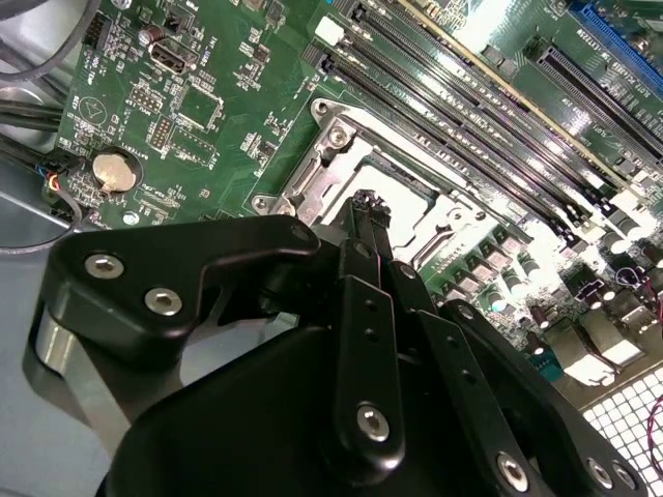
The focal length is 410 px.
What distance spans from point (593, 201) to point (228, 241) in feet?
0.568

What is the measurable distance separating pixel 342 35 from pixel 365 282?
0.099m

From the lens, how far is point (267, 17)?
0.158 metres

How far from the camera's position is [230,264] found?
0.090 meters

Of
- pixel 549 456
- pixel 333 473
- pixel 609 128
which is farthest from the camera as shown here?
pixel 609 128

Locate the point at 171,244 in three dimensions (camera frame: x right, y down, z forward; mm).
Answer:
(-33, 0, 85)

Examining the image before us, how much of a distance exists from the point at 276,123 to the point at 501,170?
0.106 meters

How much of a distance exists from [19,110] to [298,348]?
0.651ft

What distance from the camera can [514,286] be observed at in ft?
0.716

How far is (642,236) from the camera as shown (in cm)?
20.7

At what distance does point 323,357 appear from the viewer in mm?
81

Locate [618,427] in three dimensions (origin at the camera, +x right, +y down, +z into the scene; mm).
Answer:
(150, 94, 211)

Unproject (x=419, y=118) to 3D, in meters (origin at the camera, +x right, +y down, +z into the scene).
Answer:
(0.038, -0.055, 0.177)

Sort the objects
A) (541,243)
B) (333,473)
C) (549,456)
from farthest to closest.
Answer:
(541,243)
(549,456)
(333,473)

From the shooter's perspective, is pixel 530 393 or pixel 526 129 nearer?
pixel 530 393

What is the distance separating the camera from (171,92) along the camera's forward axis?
17.6cm

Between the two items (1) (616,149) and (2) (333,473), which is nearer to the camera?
(2) (333,473)

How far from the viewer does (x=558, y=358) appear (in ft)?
0.753

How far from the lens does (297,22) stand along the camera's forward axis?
0.160 m

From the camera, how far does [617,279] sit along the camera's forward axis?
21.5cm

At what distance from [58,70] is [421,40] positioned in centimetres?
16.5

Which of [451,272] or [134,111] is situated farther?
[451,272]

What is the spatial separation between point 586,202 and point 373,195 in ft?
0.344
